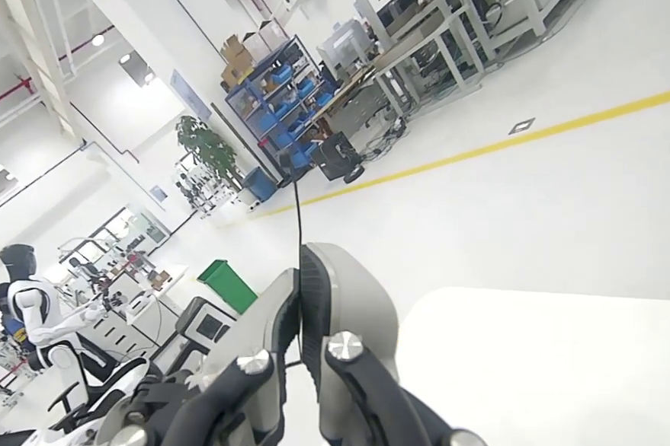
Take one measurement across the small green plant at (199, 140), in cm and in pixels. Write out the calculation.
Physical size: about 119.6 cm
Opposite edges: (178, 122), (239, 173)
Apparent size = sqrt((239 - 178)^2 + (173 - 122)^2) = 80 px
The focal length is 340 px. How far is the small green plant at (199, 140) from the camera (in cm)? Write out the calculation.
Distance = focal length * physical size / apparent size = 340 * 119.6 / 80 = 508.3 cm
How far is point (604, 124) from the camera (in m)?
1.626
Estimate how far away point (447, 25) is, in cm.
310.6
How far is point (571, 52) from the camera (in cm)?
239.2
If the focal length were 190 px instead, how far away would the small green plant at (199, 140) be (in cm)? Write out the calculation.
Distance = focal length * physical size / apparent size = 190 * 119.6 / 80 = 284.1 cm
